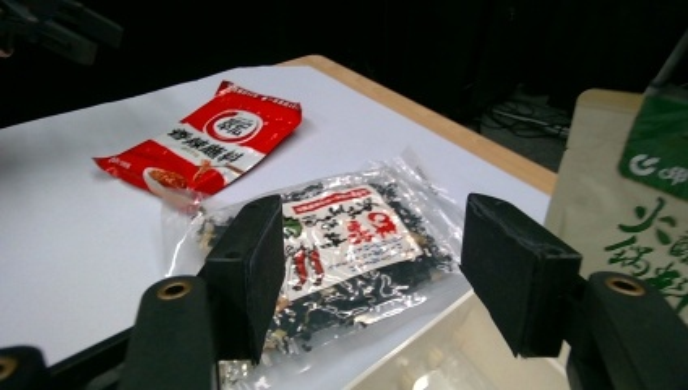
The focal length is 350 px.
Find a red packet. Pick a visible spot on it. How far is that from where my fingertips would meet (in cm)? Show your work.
Where the fingertips would meet: at (371, 222), depth ≈ 11.2 cm
Red packet: at (197, 158), depth ≈ 40.8 cm
Ahead = object depth − fingertip depth = 40.8 − 11.2 = 29.6 cm
Right of the fingertips ≈ -17.8 cm
Down from the fingertips ≈ -5.2 cm
Distance = √(ahead² + right² + down²) = √(29.6² + (-17.8)² + (-5.2)²) = 34.9 cm
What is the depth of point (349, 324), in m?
0.25
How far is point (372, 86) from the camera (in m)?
0.62
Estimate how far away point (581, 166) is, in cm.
22.0
